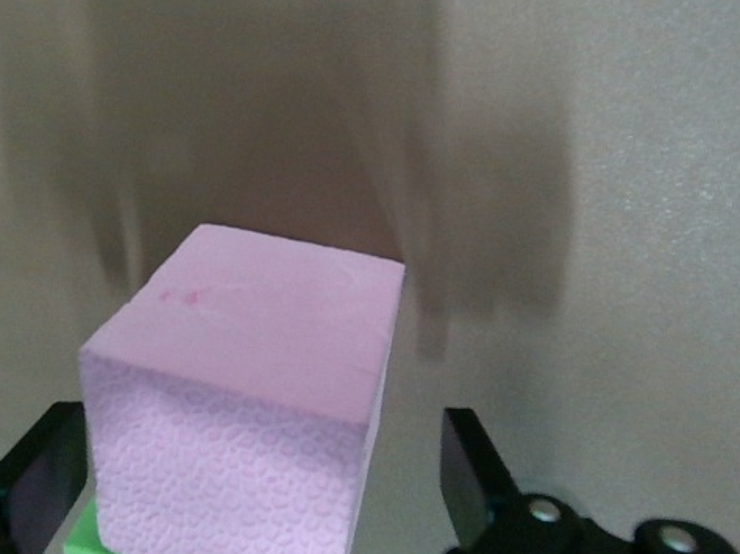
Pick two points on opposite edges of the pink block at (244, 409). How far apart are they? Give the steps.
True size ≈ 6.1 cm
Opposite edges: (81, 376), (373, 435)
Size in the image = sqrt((373 - 81)^2 + (435 - 376)^2) = 298 px
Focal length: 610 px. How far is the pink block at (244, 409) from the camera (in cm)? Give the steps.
Distance from the camera = focal length * true size / size in the image = 610 * 6.1 / 298 = 12.5 cm
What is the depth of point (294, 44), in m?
0.15
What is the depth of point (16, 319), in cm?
21.4
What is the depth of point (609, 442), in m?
0.17
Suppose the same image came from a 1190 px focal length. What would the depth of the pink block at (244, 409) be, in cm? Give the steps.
Distance from the camera = focal length * true size / size in the image = 1190 * 6.1 / 298 = 24.4 cm
